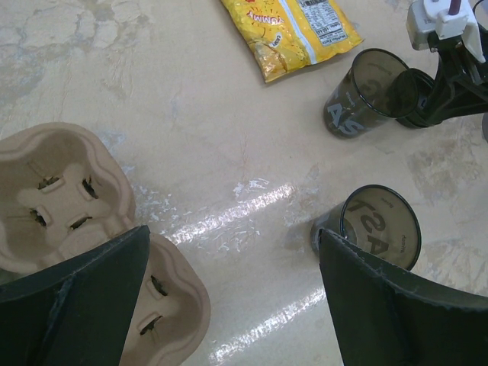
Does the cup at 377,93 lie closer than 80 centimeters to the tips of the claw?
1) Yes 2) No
1
